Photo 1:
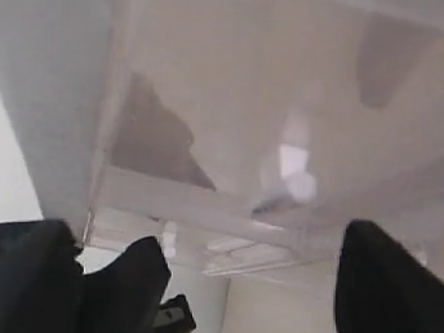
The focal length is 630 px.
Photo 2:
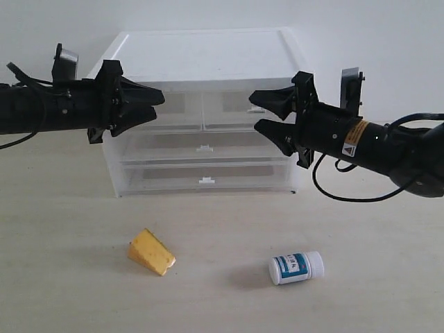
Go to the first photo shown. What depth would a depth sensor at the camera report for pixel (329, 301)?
Approx. 4.4 inches.
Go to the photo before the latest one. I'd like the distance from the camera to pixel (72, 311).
Approx. 4.3 inches.
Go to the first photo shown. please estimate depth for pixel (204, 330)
Approx. 36.0 inches.
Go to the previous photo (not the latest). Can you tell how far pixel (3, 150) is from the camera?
Approx. 36.5 inches.
